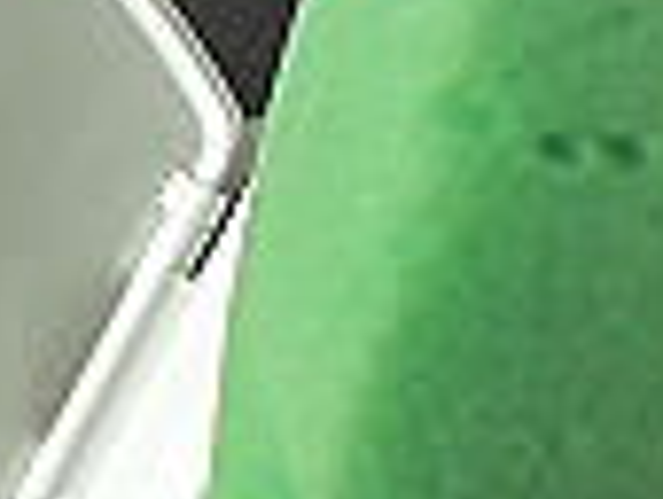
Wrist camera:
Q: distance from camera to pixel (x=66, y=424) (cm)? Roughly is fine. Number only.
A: 31
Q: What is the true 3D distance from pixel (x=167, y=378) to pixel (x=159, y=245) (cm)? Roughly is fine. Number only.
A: 6
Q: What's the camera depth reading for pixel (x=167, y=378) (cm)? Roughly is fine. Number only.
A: 31
